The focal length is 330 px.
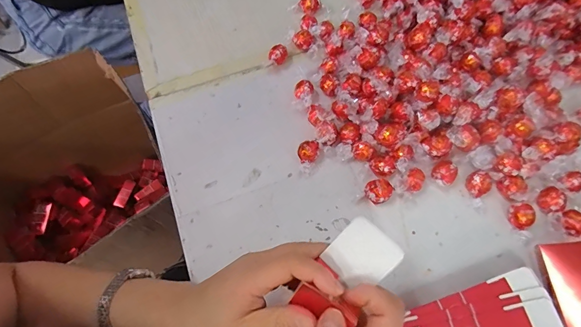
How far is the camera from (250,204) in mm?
416

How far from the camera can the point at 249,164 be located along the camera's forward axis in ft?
1.453

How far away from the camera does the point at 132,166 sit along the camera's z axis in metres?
1.140

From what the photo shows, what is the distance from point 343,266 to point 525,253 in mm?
268

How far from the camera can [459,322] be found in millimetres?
328

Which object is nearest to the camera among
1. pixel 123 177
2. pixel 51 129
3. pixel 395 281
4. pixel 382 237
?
pixel 382 237

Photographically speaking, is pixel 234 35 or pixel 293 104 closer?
pixel 293 104

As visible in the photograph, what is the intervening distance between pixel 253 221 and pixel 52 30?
0.805 m

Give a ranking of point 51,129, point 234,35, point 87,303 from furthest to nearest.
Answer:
1. point 51,129
2. point 234,35
3. point 87,303

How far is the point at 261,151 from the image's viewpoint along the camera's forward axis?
451mm

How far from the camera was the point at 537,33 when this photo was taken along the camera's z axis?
0.458 meters

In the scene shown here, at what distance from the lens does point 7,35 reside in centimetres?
149.6

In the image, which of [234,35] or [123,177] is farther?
[123,177]

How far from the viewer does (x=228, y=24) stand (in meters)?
0.538

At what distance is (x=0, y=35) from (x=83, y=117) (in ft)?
3.485

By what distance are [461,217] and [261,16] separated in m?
0.428

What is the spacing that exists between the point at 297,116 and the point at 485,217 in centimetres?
27.0

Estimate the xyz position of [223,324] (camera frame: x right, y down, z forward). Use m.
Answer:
(-0.049, 0.118, 0.240)

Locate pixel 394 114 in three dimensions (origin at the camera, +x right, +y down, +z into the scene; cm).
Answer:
(13.5, -6.4, 42.6)

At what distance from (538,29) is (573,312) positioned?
0.367 meters

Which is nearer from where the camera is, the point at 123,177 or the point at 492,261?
the point at 492,261

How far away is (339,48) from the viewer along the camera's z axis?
1.585ft

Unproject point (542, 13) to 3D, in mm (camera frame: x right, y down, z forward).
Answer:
(332, -197, 432)
